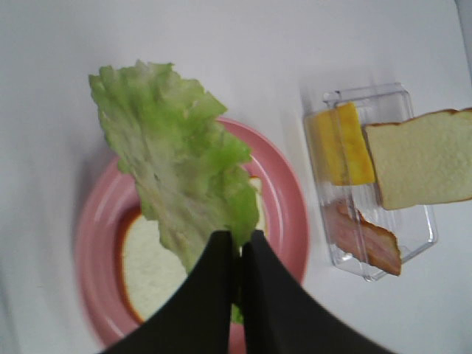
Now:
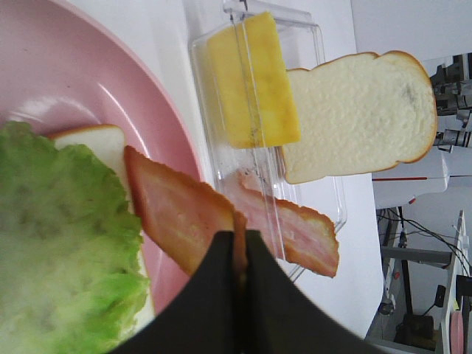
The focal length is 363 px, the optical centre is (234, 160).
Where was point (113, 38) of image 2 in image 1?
[256, 133]
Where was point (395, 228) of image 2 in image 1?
out of view
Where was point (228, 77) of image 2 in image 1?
[327, 139]
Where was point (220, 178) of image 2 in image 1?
[323, 205]
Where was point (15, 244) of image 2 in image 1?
hidden
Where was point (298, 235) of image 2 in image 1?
[375, 246]
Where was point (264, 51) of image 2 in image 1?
[348, 125]
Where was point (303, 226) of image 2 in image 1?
[378, 240]
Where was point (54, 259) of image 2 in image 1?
hidden
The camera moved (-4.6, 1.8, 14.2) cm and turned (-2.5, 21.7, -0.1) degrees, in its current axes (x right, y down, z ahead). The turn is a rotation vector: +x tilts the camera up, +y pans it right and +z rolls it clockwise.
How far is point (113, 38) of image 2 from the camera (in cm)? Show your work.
In image 1: (256, 133)
Lens distortion: small
With the camera's turn undone = (256, 133) rotated by (2.5, -21.7, 0.1) degrees = (114, 115)
Shift in y = 115 - 38 = 77 px
Pixels from centre = 115 - 160 = -45 px
Depth = (focal length · move down - pixels from centre · move ahead) / shift = (363 · 1.8 - (-45) · 14.2) / 77 = (653.4 - (-639)) / 77 = 1292.4 / 77 = 16.8 cm
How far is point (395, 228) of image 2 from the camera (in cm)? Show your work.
In image 1: out of view, so can't triangulate
Depth by eye ≈ 309.7 cm
